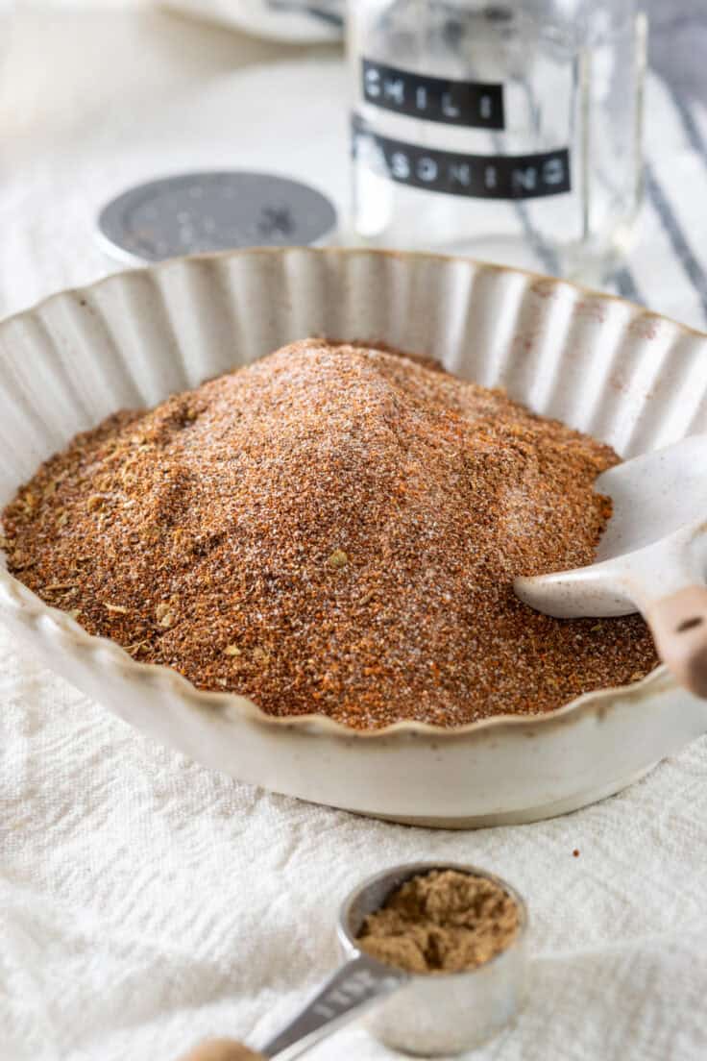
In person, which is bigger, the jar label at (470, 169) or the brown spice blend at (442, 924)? jar label
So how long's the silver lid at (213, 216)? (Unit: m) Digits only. 0.049
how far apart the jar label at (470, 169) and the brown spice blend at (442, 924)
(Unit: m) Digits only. 0.170
